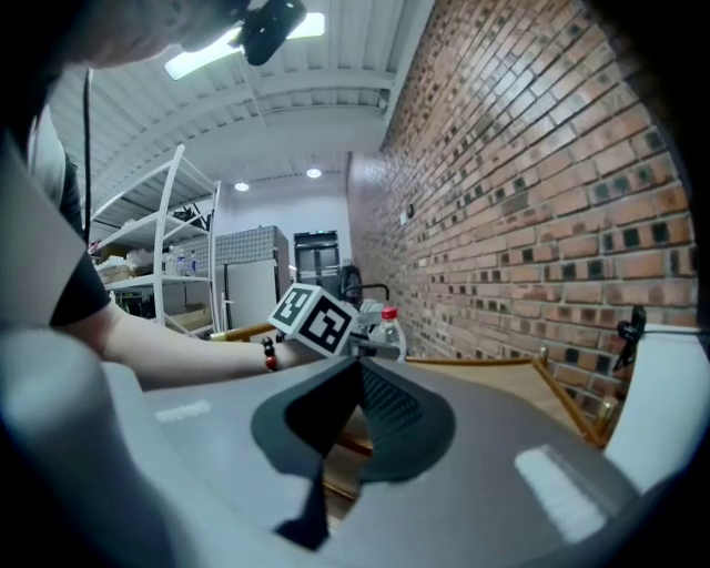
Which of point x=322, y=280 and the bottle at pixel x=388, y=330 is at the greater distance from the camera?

point x=322, y=280

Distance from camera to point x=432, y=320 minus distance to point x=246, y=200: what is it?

roughly -4.45 m

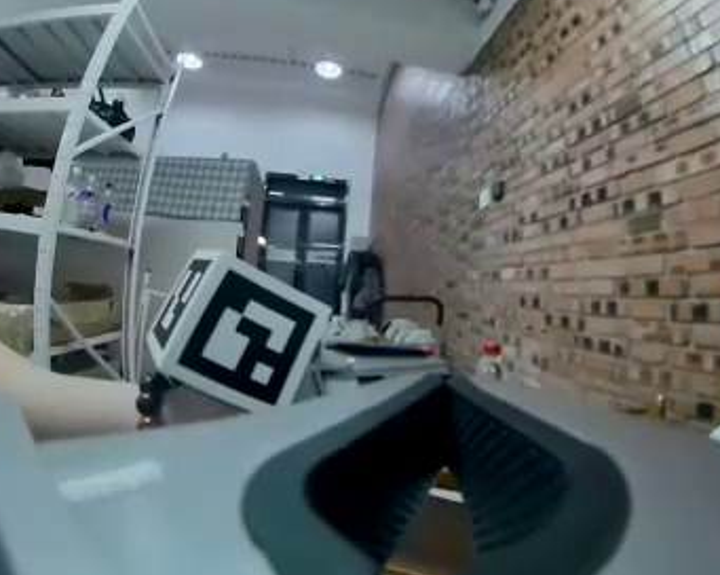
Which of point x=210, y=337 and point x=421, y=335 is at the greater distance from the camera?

point x=421, y=335

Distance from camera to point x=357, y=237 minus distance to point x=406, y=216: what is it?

roughly 2.34 m

